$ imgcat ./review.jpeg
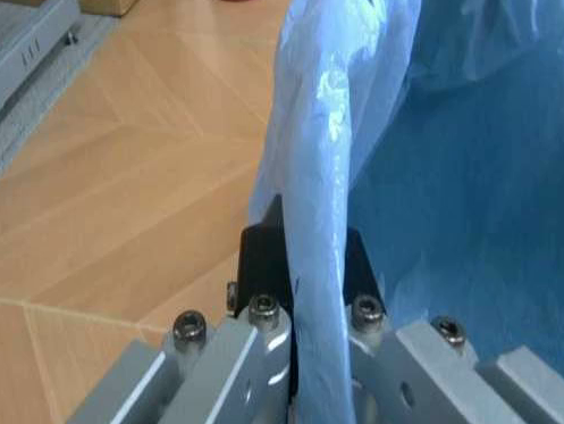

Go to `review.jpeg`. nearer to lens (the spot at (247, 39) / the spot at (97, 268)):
spot at (97, 268)
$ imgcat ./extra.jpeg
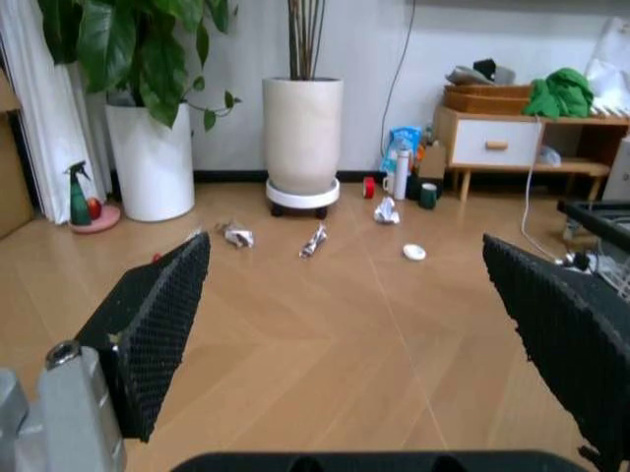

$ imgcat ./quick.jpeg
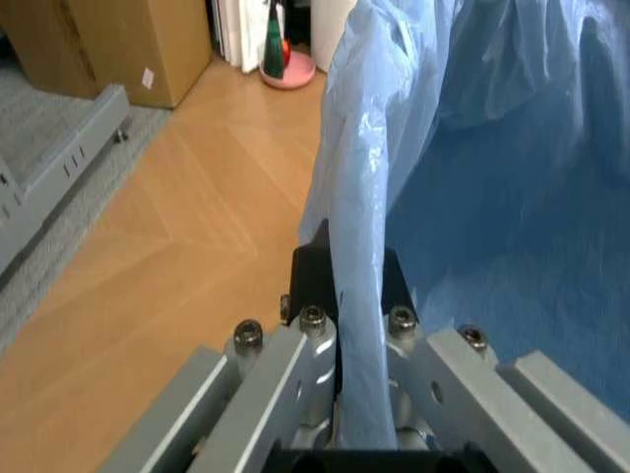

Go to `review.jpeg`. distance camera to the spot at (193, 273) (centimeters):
60.0
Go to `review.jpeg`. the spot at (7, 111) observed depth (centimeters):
79.7
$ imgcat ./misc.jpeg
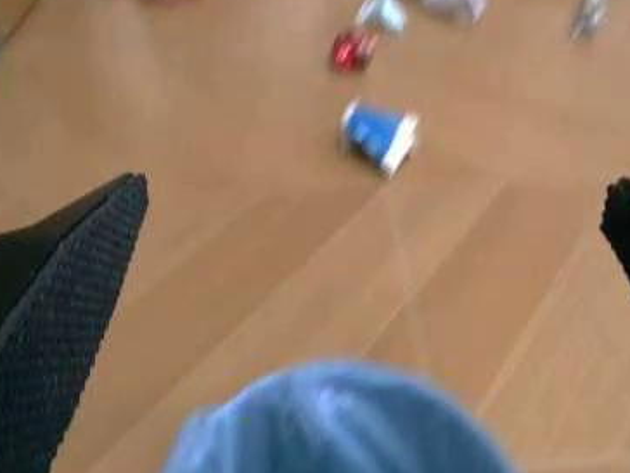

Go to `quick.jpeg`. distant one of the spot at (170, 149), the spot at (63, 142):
spot at (170, 149)
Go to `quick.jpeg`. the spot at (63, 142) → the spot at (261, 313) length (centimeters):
54.9
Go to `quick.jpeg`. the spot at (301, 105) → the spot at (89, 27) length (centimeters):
62.0
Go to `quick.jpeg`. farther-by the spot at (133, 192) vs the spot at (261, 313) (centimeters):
17.6
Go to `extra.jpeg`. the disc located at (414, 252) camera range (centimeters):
130.8
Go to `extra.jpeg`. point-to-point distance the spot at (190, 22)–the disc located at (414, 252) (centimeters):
109.4
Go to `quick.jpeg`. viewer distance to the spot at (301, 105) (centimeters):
103.2
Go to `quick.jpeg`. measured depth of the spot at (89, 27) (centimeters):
88.2
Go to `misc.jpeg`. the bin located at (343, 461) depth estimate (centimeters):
39.9
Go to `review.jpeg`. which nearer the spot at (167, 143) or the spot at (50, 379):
spot at (50, 379)
